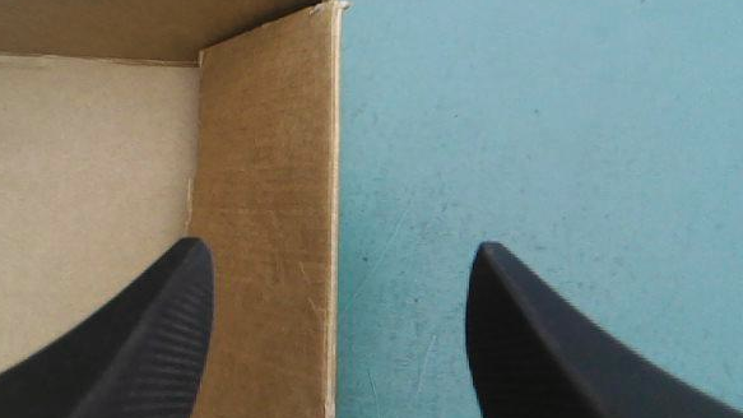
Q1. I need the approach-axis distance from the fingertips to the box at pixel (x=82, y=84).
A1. That'd be 19.8 cm.

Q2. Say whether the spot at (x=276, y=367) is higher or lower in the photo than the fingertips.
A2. The spot at (x=276, y=367) is lower in the photo.

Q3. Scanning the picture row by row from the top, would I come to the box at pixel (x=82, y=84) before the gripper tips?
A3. Yes.

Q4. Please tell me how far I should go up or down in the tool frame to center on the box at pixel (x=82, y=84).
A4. The gripper should go 2.2 cm down.

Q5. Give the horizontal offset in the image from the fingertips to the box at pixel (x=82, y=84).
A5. 12.7 cm left or so.

